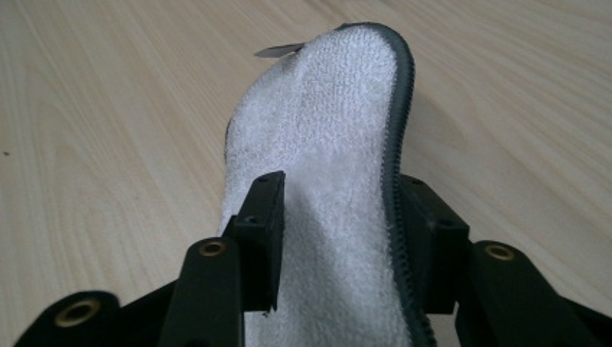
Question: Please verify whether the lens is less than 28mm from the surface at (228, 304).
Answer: no

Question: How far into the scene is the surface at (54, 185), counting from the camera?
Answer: 171mm

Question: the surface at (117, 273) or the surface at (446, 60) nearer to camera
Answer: the surface at (117, 273)

